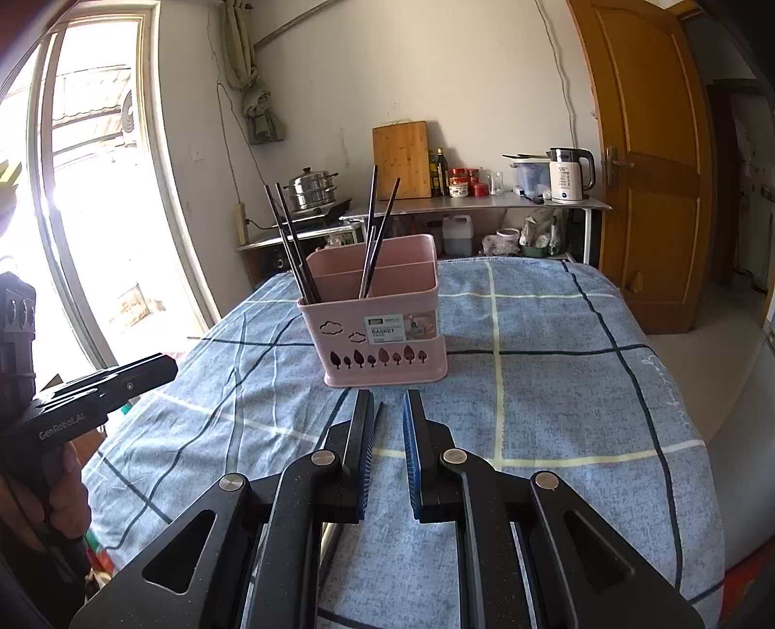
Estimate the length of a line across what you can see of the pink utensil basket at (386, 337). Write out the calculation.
Physical size ≈ 13.6 cm
Opposite edges: (305, 320), (437, 306)
Size in the image = √((437 - 305)² + (320 - 306)²) = 133 px
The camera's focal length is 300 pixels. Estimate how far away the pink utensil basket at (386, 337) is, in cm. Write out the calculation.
Distance from the camera = focal length × physical size / size in the image = 300 × 13.6 / 133 = 30.7 cm
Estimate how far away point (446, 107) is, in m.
1.242
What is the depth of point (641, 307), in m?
1.143
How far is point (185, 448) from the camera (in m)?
0.274
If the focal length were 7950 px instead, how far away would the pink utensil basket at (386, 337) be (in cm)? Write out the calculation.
Distance from the camera = focal length × physical size / size in the image = 7950 × 13.6 / 133 = 812.9 cm
